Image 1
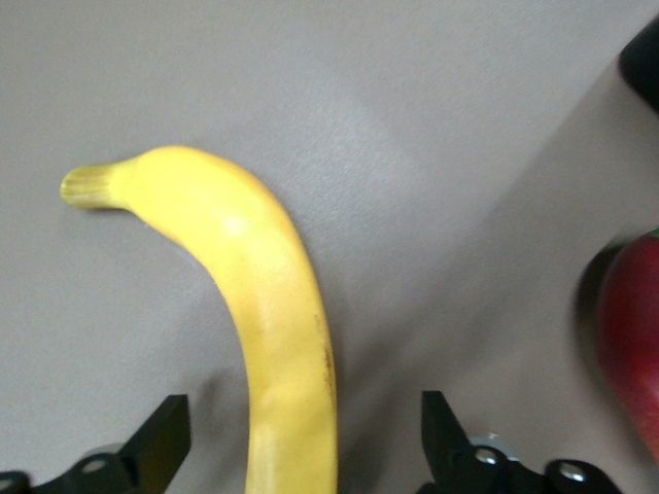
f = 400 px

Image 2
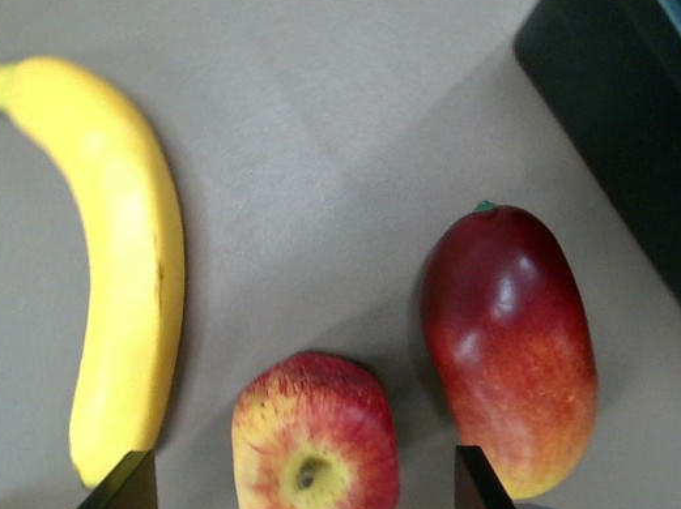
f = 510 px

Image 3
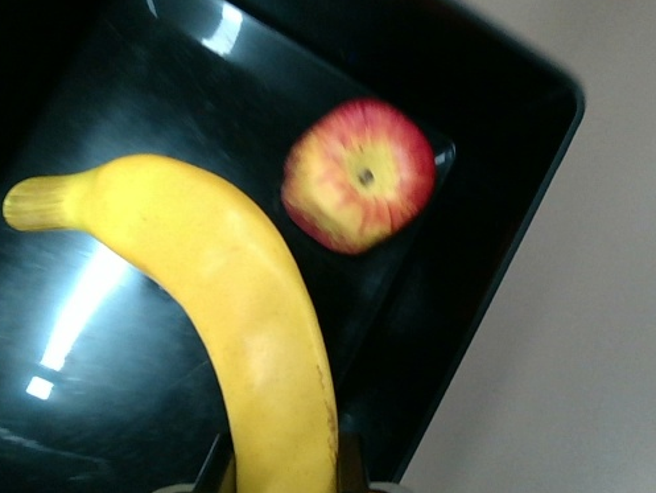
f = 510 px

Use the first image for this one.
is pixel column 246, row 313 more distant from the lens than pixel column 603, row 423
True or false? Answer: false
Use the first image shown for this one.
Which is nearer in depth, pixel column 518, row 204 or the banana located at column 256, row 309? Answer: the banana located at column 256, row 309
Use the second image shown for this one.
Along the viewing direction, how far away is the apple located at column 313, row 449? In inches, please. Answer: 7.1 in
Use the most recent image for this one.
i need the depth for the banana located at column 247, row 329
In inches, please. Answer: 5.4 in
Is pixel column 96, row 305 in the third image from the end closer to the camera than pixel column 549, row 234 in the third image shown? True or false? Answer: true
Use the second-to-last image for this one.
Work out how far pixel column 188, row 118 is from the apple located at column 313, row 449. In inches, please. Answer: 6.0 in
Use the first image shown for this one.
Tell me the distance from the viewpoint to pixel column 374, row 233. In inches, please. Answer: 6.9 in
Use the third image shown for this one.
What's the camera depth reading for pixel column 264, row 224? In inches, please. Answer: 5.6 in
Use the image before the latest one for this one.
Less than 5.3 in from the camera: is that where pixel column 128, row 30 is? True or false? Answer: false
